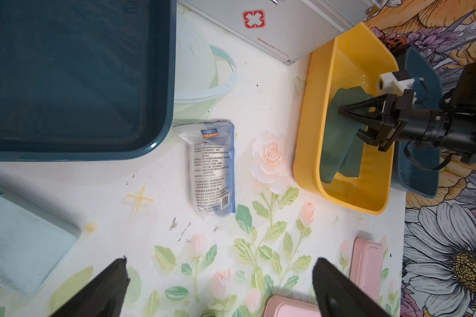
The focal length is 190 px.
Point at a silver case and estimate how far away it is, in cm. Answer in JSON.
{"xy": [295, 24], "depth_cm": 29.5}
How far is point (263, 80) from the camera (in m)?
0.365
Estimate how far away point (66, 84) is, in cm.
22.5
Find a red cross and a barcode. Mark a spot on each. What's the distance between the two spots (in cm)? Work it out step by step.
Red cross: at (254, 19), depth ≈ 29.9 cm
Barcode: at (225, 200), depth ≈ 29.3 cm
Offset across the image ≈ 26.7 cm
Depth offset = 29.9 − 29.3 = 0.6 cm
Straight-line distance = √(offset across the image² + depth offset²) = √(26.7² + 0.6²) = 26.7 cm
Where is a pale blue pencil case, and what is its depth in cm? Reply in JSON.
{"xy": [7, 242], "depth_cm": 18.9}
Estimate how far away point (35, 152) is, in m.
0.162
